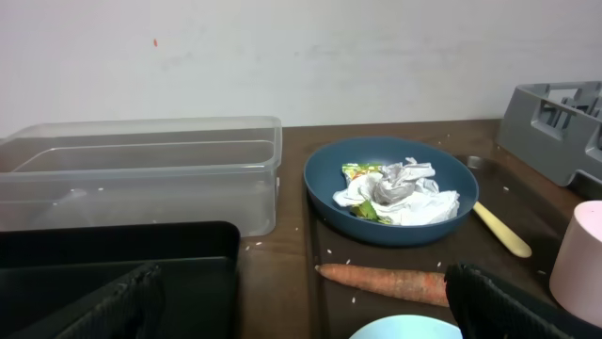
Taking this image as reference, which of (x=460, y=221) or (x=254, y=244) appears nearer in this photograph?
(x=460, y=221)

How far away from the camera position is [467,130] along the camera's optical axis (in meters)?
0.596

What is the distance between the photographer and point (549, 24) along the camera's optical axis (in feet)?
1.844

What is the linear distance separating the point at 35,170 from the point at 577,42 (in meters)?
0.918

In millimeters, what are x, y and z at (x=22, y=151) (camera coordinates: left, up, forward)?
(340, 23, 365)

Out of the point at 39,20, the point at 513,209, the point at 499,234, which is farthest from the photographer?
the point at 39,20

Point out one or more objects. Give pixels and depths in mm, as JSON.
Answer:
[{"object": "dark blue bowl", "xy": [390, 192], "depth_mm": 339}, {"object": "carrot", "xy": [386, 282], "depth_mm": 267}]

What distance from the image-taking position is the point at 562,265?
0.256 meters

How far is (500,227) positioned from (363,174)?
6.46 inches

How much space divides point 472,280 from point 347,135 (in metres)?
0.512

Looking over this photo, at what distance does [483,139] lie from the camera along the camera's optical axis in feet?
1.829

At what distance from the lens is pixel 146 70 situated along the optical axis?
0.545 meters

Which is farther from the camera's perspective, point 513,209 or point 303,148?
point 303,148

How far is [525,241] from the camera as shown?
0.331m

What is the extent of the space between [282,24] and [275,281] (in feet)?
1.402

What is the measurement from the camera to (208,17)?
0.513 metres

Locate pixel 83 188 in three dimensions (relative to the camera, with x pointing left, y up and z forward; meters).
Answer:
(0.210, -0.018, 0.288)

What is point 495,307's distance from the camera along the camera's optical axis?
6.9 centimetres
